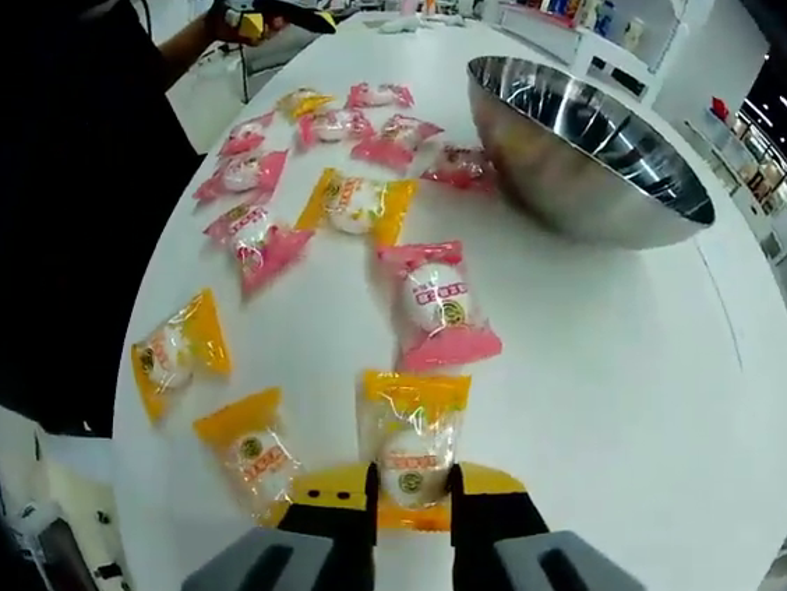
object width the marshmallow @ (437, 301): 3 centimetres.
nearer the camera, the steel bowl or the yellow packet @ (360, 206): The steel bowl.
